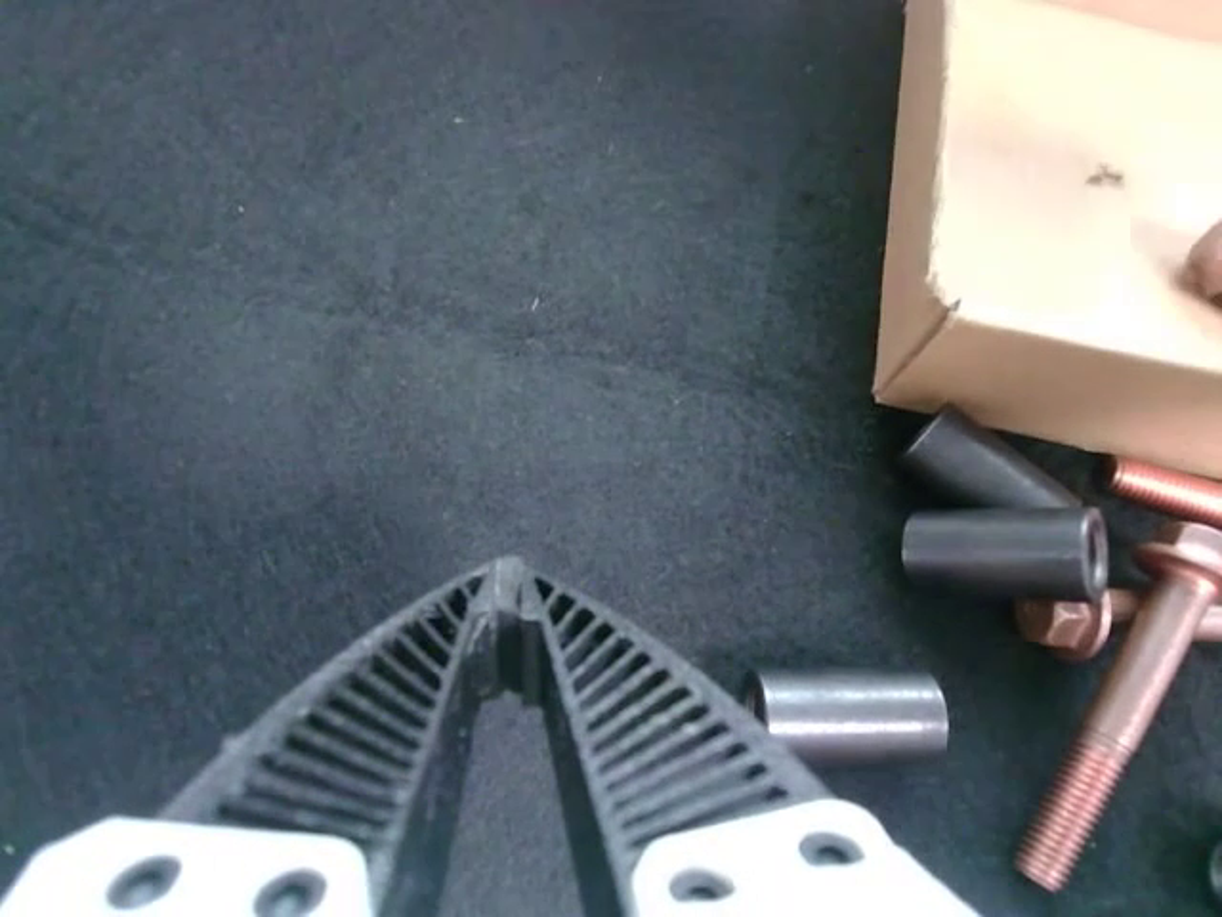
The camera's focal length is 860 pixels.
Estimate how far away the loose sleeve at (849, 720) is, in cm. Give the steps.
Physical size ~ 1.7 cm
Edges: (849, 671), (849, 759)
Apparent size = 759 - 671 = 88 px
Depth = focal length * physical size / apparent size = 860 * 1.7 / 88 = 16.6 cm
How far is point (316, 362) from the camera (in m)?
0.219
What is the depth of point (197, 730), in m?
0.181
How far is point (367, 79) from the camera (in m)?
0.262
